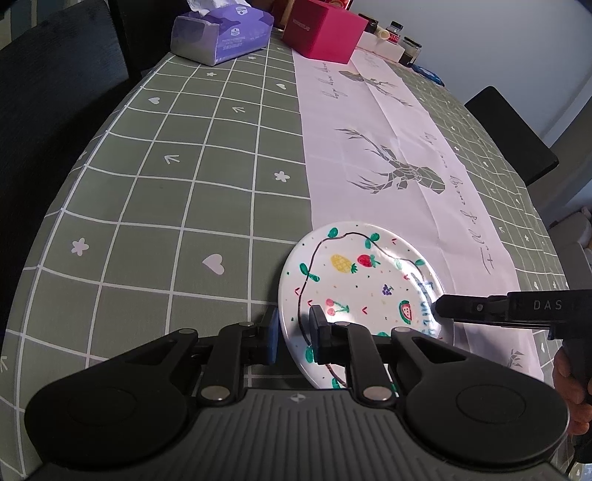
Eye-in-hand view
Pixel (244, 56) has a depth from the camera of 377mm.
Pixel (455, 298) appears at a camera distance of 190mm.
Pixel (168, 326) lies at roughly 147mm from the camera.
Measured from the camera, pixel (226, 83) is 306mm away.
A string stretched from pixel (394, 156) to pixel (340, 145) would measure 83mm.
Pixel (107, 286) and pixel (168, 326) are 49mm apart.
